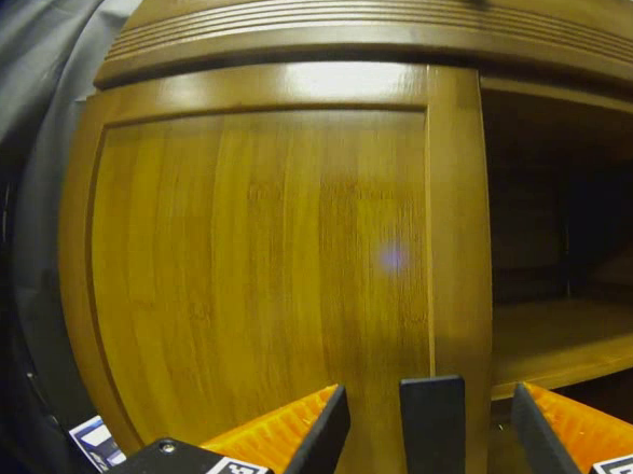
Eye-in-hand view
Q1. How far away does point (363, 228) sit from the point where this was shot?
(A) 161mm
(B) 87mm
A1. (A) 161mm

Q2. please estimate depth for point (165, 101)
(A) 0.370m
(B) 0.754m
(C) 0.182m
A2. (C) 0.182m

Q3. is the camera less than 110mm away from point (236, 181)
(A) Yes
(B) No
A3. (B) No

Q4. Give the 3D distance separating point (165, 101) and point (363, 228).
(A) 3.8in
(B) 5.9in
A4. (B) 5.9in

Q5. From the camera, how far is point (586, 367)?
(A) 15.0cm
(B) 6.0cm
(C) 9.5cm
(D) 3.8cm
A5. (A) 15.0cm

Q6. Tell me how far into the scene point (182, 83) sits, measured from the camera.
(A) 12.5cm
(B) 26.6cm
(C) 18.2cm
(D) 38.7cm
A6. (C) 18.2cm

